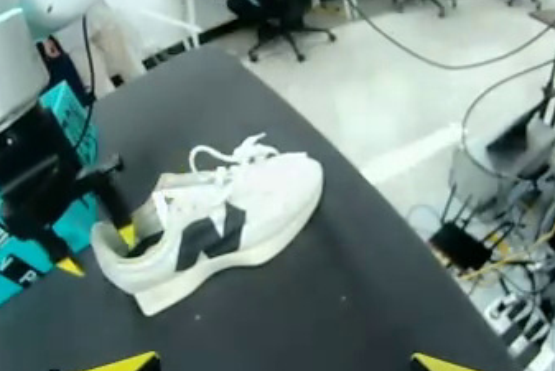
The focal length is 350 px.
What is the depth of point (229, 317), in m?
0.38
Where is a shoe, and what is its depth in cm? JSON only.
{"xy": [205, 225], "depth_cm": 36.2}
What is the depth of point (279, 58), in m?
2.43
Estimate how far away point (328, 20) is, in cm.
274.2
